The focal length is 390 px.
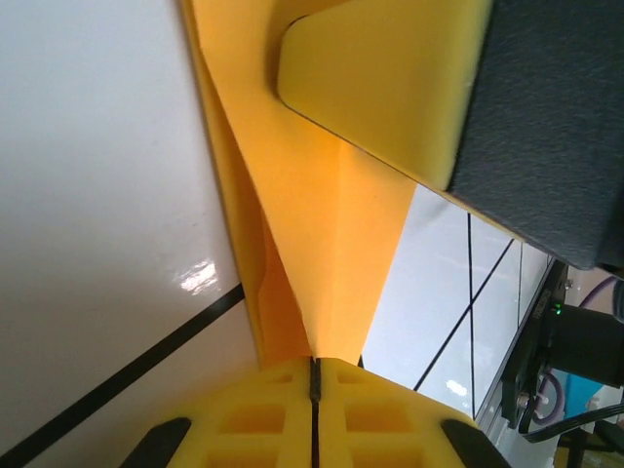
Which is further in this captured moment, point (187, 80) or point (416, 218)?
point (416, 218)

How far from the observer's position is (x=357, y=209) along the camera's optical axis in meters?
0.115

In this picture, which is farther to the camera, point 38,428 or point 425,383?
point 425,383

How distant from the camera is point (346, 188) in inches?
4.30

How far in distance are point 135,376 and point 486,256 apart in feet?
0.668

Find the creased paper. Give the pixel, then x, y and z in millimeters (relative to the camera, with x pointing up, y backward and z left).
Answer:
(327, 245), at (-2, -106, -5)

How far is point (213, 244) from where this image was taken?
3.16 inches

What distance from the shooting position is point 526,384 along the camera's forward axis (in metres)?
0.333

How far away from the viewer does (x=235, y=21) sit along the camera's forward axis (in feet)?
0.239

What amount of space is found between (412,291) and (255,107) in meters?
0.104

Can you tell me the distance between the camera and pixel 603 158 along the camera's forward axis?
63mm

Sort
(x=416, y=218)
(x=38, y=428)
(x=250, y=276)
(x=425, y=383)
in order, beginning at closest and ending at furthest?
(x=38, y=428)
(x=250, y=276)
(x=416, y=218)
(x=425, y=383)

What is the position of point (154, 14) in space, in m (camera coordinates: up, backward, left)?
(0.037, -0.064, 0.026)

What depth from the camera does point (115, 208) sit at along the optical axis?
0.064 metres

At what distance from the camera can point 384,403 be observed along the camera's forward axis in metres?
0.071

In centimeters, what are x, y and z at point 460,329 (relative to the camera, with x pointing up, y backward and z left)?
(-5.0, -20.9, -8.2)

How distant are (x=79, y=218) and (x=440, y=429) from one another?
0.217 feet

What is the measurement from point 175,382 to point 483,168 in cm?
7.1
